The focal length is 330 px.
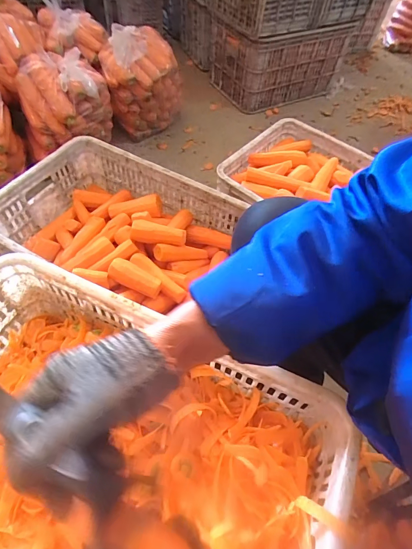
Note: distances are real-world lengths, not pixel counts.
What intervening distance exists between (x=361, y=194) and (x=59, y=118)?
101.7 cm

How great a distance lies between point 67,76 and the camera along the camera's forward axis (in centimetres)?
100.9

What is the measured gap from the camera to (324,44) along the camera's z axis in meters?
1.437

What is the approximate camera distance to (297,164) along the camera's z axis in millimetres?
870

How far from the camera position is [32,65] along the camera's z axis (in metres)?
1.035

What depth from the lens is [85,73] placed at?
1058 millimetres

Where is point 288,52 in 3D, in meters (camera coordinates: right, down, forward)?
(0.339, -0.911, 1.371)

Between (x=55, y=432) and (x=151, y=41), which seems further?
(x=151, y=41)

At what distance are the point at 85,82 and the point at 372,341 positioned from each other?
1137 millimetres

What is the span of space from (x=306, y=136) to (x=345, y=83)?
1.060 m

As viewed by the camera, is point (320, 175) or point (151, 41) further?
point (151, 41)

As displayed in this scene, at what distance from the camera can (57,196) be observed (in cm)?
87.3

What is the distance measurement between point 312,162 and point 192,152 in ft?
1.887

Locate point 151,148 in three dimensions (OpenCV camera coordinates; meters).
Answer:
(-0.214, -0.496, 1.313)

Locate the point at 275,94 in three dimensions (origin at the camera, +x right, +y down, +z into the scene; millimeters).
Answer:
(312, -804, 1497)

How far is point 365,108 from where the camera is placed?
5.253ft

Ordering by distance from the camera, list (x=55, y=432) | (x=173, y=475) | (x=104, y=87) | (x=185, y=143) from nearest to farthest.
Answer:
(x=55, y=432) < (x=173, y=475) < (x=104, y=87) < (x=185, y=143)

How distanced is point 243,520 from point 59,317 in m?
0.498

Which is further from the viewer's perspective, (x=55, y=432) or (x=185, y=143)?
(x=185, y=143)

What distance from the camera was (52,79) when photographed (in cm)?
101.0

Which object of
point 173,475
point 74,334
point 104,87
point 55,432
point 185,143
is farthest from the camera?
point 185,143

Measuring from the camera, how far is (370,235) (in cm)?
28.1

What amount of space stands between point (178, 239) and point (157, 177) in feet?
0.594
